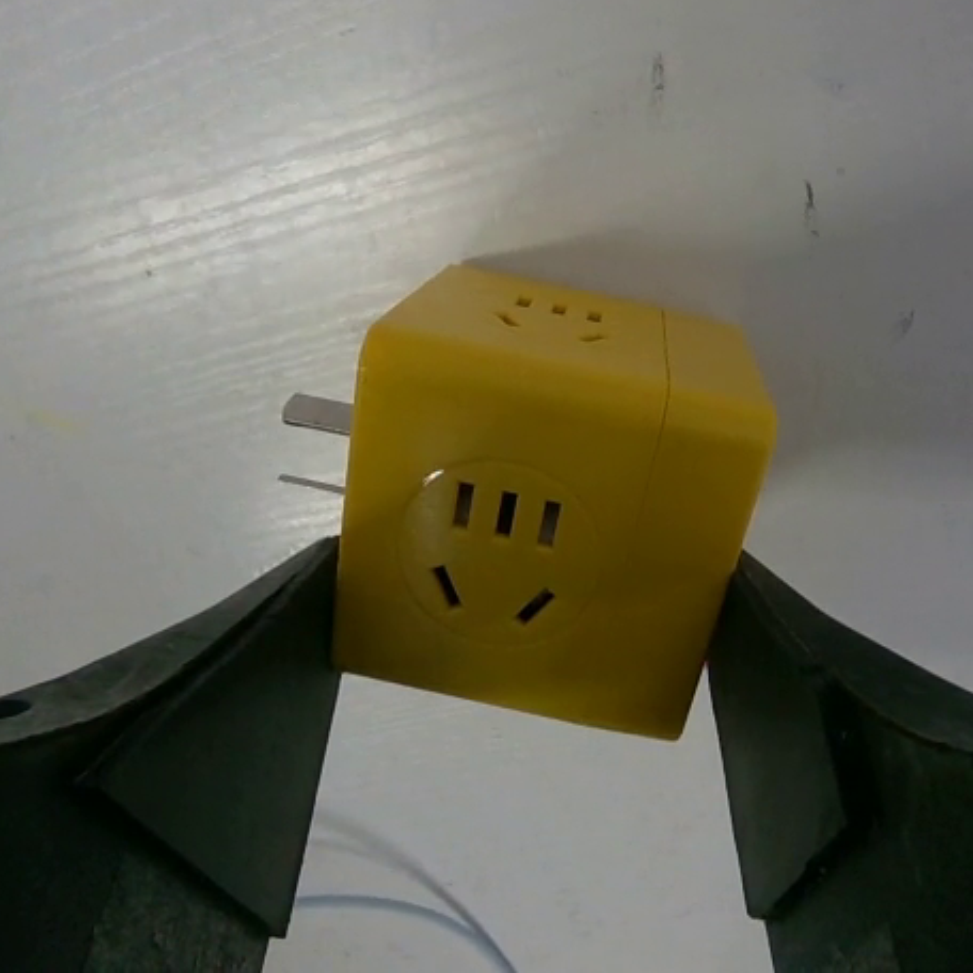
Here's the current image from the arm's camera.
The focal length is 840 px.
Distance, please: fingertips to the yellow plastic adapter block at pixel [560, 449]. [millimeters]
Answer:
Around 37 millimeters.
